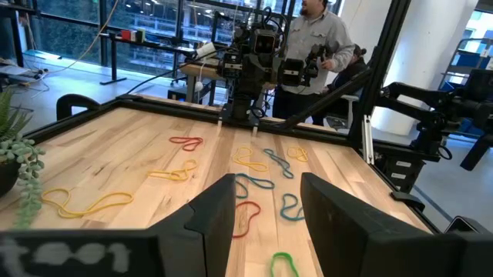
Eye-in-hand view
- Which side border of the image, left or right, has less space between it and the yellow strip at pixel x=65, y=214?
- left
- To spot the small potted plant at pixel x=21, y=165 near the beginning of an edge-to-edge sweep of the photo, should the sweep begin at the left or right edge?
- left
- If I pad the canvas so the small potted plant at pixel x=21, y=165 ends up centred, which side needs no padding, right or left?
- right
